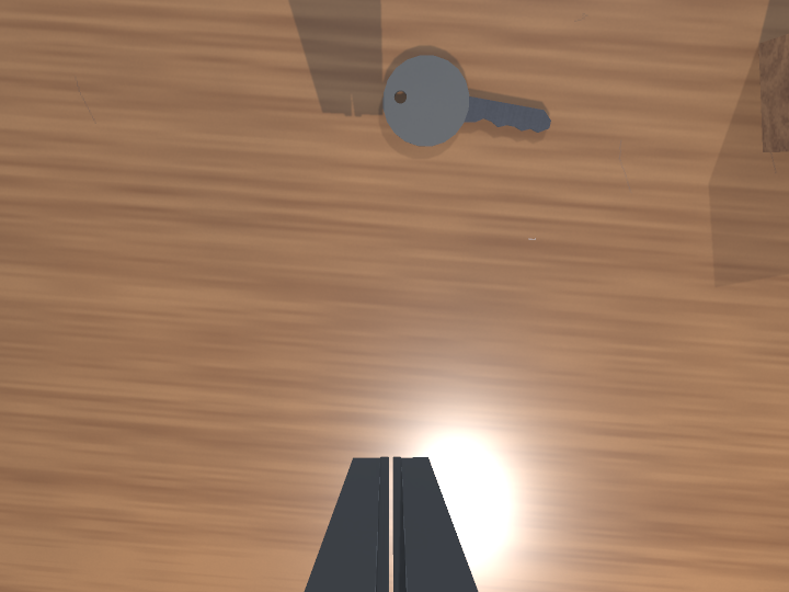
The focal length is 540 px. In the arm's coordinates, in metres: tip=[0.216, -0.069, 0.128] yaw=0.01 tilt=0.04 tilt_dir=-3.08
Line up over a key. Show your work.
Key: pixel (445, 104)
Where the gripper would land: (400, 346)
Error right in the image ~ 0.015 m
Error up in the image ~ 0.082 m
Image right, in the arm's axes = (cos(yaw), sin(yaw)) = (cos(0.01), sin(0.01)) = (1.000, 0.010)
Image up, in the arm's axes = (-sin(yaw), cos(yaw)) = (-0.010, 1.000)
Move = error right * image right + error up * image up = 0.015 * (1.000, 0.010) + 0.082 * (-0.010, 1.000) = (0.014, 0.082) m
New position = tip + move = (0.216, -0.069) + (0.014, 0.082) = (0.230, 0.013) m
Length of the move = sqrt(0.014**2 + 0.082**2) = 0.083 m
Lined up before the move (within 0.02 m)? 0.083 >= 0.02, so no
